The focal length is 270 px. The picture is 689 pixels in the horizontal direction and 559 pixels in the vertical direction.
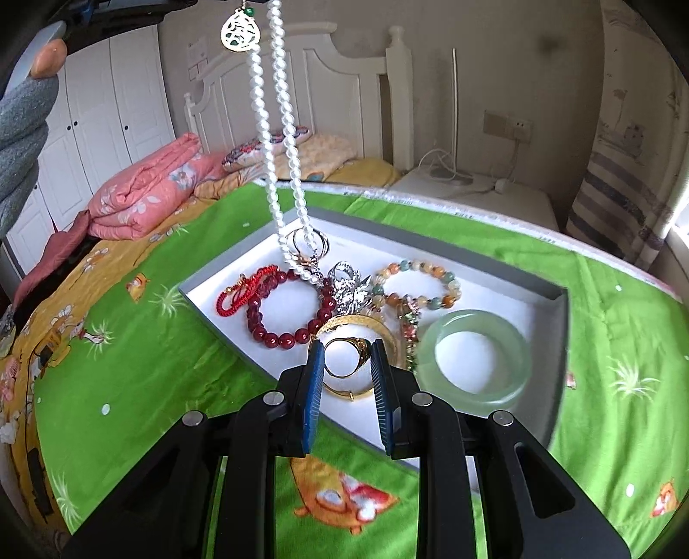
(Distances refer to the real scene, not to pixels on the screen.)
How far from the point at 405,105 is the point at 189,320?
3.071 ft

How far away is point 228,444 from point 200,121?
6.368 ft

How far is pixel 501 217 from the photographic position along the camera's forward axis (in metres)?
0.302

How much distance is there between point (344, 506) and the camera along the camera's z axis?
104mm

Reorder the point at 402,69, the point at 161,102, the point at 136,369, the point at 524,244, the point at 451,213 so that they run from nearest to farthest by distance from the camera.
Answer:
the point at 136,369, the point at 524,244, the point at 451,213, the point at 402,69, the point at 161,102

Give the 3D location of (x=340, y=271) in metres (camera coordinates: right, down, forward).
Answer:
(-0.004, -0.011, 0.210)

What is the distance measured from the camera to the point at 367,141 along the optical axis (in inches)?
37.28

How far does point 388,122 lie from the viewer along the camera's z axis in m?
0.859

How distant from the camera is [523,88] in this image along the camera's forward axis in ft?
1.747

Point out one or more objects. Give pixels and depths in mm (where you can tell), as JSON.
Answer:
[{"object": "gold bangle", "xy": [358, 321]}, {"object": "pale green jade bangle", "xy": [476, 357]}, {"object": "shallow grey-walled white tray", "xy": [555, 296], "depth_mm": 168}, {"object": "dark red bead bracelet", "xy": [288, 310]}, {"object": "gold ring", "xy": [344, 357]}, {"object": "pale carved pendant", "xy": [238, 32]}]

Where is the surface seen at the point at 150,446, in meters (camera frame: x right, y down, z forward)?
(-0.141, 0.117, 0.124)

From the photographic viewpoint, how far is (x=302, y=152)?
0.854 metres

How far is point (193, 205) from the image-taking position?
0.915 metres

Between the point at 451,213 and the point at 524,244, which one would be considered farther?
the point at 451,213

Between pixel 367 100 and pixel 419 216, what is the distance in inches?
31.50

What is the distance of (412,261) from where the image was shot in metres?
0.237

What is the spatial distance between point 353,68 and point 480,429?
43.20 inches

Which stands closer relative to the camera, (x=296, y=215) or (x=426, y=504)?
(x=426, y=504)
